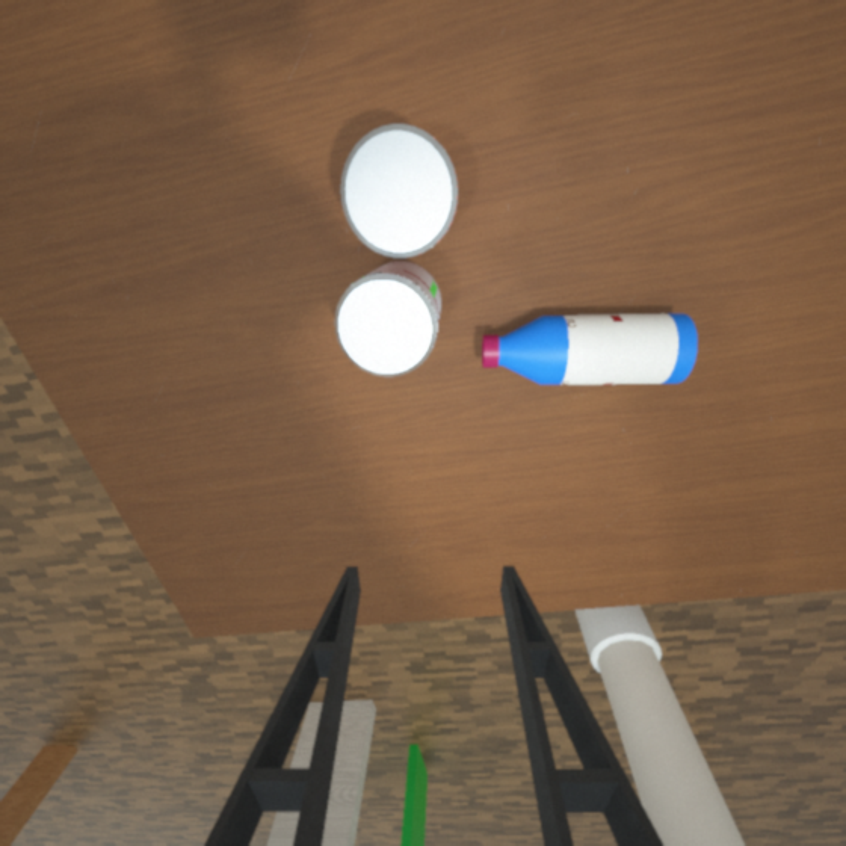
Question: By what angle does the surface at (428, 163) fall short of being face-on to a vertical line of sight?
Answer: 0°.

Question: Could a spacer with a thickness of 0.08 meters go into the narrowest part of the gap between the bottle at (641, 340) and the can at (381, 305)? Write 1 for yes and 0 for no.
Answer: 0

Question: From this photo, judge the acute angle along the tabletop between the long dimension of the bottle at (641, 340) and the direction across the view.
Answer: 2°.

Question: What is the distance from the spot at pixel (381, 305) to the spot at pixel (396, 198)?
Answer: 0.07 meters.

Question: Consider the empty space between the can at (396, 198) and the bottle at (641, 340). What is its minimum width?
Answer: 0.09 meters.

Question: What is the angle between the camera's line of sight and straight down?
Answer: 26°.

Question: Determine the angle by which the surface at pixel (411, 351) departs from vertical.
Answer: 90°.

